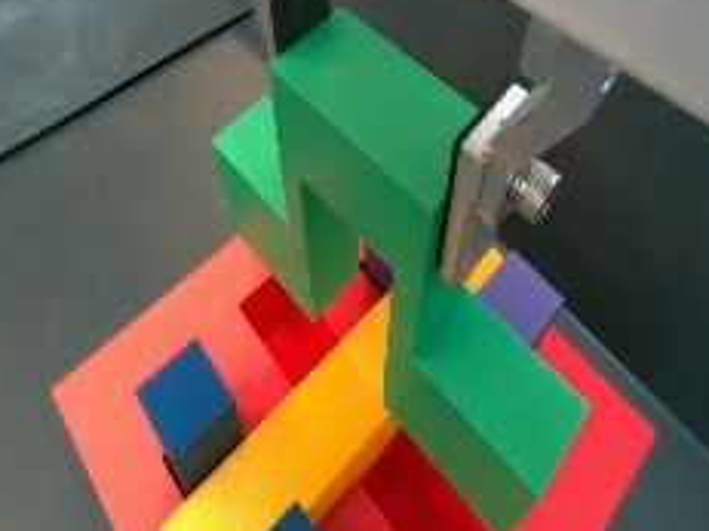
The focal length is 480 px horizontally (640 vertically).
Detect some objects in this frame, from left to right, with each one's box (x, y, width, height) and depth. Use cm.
blue block: [138, 341, 104, 153]; 19.1 cm
purple block: [359, 246, 34, 46]; 27.8 cm
yellow block: [467, 249, 36, 43]; 26.4 cm
purple block: [479, 252, 86, 95]; 22.3 cm

